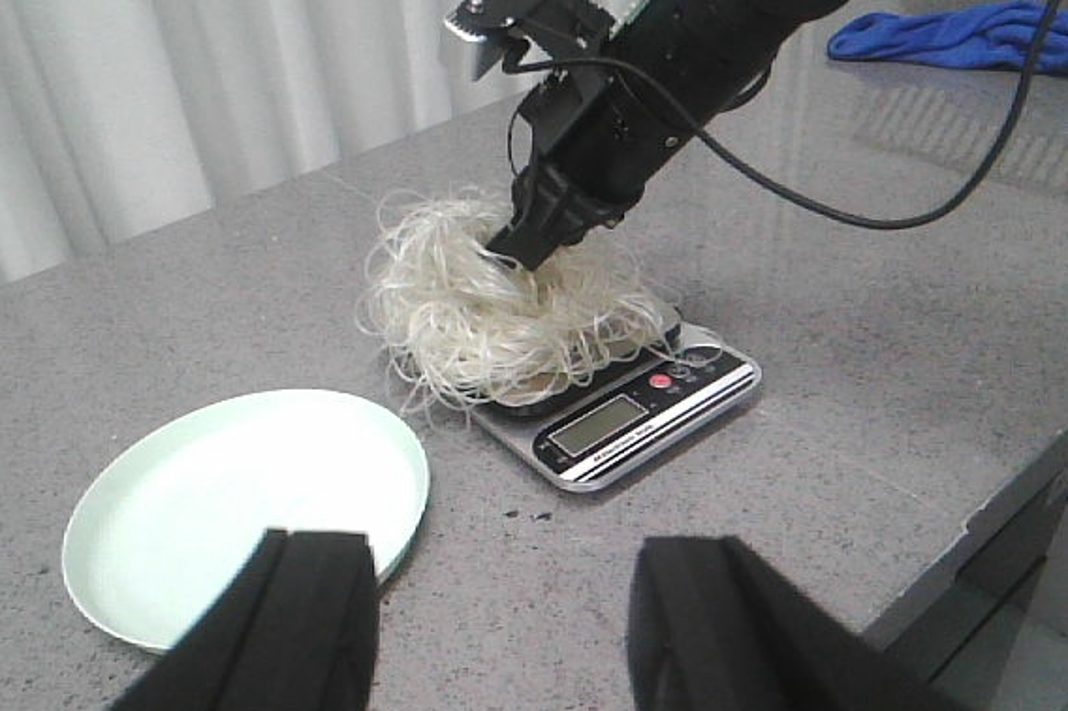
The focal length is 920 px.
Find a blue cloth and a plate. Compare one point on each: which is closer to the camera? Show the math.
Blue cloth: pixel (967, 38), depth ≈ 93.1 cm
Plate: pixel (224, 506), depth ≈ 49.3 cm
Compare the depths: 49.3 < 93.1
Closer: plate
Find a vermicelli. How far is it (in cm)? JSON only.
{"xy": [508, 320], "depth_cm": 50.3}
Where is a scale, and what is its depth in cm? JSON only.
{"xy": [630, 416], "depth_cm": 49.6}
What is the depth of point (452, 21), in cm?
42.3
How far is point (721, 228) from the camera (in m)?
0.700
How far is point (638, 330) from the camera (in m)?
0.532
